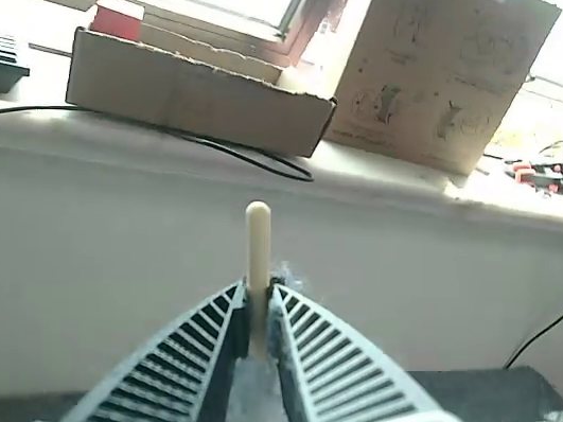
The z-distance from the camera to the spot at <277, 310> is 4.7 inches.
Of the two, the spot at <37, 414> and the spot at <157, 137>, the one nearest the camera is the spot at <157, 137>.
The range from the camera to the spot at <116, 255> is 15.6 inches.
